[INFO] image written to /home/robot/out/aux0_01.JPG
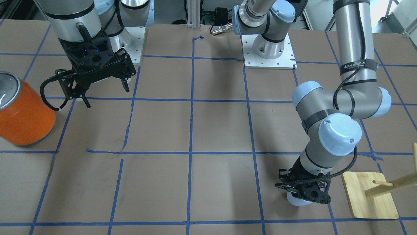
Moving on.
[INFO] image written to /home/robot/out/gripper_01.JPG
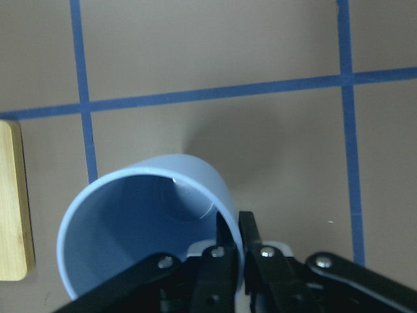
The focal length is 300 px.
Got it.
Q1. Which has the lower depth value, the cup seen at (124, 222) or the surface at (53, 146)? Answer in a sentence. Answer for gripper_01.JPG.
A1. The cup seen at (124, 222) is the nearer one.

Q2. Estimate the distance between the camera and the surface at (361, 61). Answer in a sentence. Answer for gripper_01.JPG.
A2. I'd say 24.1 cm.

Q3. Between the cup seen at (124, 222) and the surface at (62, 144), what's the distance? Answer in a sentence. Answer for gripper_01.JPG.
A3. The distance is about 13.7 cm.

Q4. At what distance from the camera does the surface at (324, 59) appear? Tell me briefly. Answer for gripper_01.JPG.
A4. Around 24.5 cm.

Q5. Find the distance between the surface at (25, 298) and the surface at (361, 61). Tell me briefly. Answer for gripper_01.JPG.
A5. About 36.7 cm, straight-line.

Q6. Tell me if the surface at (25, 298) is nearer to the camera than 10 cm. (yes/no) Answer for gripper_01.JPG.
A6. No.

